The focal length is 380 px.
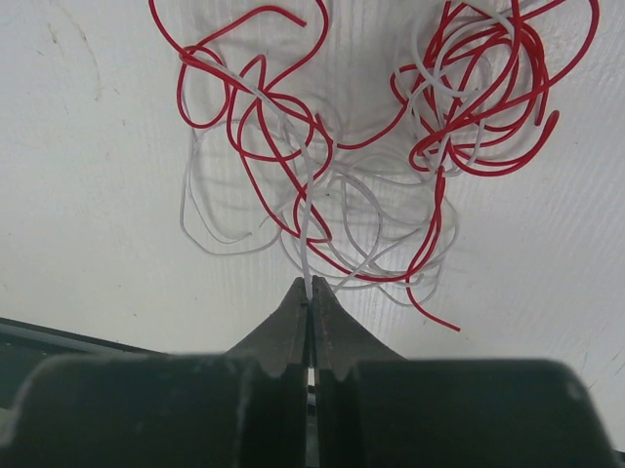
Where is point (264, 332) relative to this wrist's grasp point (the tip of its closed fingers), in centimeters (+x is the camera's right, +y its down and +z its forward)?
(-1.0, 0.5, -5.9)

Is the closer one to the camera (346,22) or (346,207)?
(346,22)

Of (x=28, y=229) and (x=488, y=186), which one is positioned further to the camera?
(x=28, y=229)

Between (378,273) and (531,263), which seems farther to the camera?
(378,273)

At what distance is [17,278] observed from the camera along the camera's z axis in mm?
300

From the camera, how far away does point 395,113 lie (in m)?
0.168

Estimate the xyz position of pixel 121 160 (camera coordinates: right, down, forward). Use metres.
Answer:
(-0.108, -0.045, 0.214)

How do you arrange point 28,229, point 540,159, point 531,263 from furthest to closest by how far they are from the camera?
point 28,229 → point 531,263 → point 540,159

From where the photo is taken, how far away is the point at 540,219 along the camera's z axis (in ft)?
0.592

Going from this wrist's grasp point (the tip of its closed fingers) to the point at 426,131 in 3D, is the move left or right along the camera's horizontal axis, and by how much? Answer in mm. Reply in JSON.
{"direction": "right", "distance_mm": 52}

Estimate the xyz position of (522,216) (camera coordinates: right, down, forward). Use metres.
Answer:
(0.102, -0.011, 0.182)

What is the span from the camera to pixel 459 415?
3.0 cm

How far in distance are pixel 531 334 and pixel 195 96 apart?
229 millimetres

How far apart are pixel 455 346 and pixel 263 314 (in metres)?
0.130

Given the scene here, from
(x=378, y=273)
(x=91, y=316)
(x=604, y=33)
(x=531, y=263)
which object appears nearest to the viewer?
(x=604, y=33)

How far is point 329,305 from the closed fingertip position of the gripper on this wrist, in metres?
0.040

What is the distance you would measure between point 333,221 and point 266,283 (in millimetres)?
69

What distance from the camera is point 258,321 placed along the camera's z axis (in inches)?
10.65

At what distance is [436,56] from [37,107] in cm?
20.8

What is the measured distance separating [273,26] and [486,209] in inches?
5.04

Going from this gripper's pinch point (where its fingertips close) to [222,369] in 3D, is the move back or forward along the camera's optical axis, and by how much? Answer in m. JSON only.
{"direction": "back", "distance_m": 0.117}

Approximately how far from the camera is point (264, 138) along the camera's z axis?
189 mm

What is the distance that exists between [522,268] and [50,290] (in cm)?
33.6

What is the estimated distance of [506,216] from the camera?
0.602 feet

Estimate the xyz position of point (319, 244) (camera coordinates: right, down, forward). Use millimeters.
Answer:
(4, 3, 219)

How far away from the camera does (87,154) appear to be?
0.217 m

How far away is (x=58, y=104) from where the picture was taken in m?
0.203
